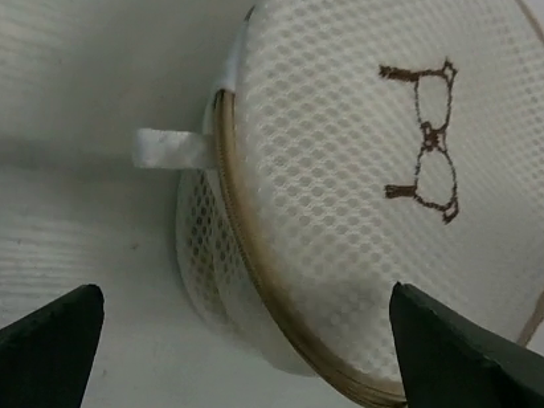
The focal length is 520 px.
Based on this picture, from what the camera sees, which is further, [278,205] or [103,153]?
[103,153]

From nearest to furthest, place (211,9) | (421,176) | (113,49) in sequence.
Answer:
(421,176) → (113,49) → (211,9)

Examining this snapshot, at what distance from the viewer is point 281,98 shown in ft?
0.47

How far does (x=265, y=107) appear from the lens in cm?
14.1

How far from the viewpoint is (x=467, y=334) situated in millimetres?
103

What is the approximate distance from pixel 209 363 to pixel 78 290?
136mm

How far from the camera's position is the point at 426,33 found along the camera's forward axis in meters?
0.17

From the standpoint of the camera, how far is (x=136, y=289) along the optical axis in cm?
22.1

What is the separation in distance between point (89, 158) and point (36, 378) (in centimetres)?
10.7

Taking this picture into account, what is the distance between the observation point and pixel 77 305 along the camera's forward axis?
12.8cm

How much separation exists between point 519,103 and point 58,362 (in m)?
0.18

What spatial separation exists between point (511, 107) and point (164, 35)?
0.14 meters

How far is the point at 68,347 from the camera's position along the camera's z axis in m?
0.12

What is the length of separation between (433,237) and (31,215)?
0.14 m

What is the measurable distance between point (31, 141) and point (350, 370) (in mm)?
131

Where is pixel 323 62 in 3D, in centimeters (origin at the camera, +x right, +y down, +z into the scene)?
(1.5, -4.1, 15.1)

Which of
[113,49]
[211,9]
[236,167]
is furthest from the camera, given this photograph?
[211,9]

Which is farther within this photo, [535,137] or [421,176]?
[535,137]

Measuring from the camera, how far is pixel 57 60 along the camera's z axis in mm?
181

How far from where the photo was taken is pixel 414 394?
0.12 m

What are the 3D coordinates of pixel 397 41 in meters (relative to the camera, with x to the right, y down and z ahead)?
(0.040, -0.052, 0.165)

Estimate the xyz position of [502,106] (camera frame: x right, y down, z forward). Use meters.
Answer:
(0.087, -0.037, 0.192)

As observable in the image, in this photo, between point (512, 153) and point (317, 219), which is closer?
point (317, 219)
